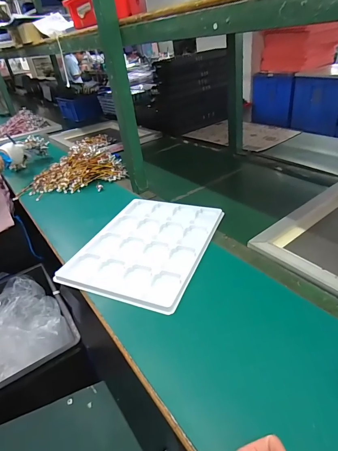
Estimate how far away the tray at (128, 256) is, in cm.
71.0
